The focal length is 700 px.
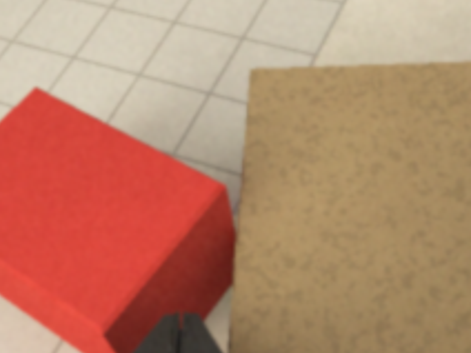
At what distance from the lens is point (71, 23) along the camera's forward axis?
0.286 metres

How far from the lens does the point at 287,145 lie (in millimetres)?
199

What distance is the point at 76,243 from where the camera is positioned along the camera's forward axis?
16.7cm

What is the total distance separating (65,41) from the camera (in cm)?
28.0

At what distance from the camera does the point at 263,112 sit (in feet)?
0.680
